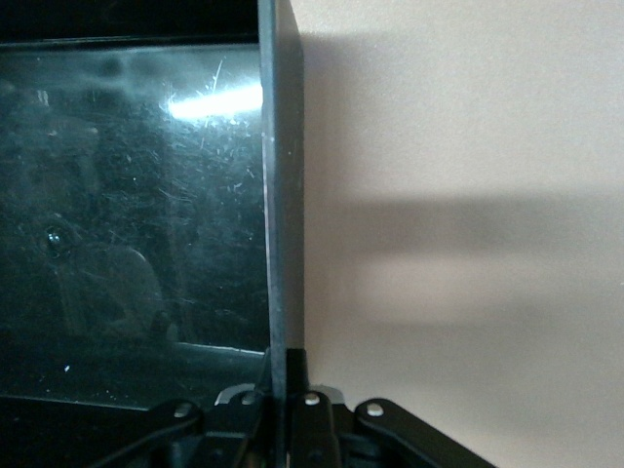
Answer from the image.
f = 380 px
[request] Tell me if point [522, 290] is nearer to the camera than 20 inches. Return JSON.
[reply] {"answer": true}
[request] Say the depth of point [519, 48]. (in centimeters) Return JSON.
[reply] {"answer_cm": 17.4}
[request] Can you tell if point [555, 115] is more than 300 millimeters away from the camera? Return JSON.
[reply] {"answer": false}
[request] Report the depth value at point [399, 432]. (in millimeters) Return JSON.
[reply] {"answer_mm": 101}
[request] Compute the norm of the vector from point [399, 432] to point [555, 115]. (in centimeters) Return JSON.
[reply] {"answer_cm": 16.1}
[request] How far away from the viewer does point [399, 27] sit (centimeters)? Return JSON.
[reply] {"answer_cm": 18.1}
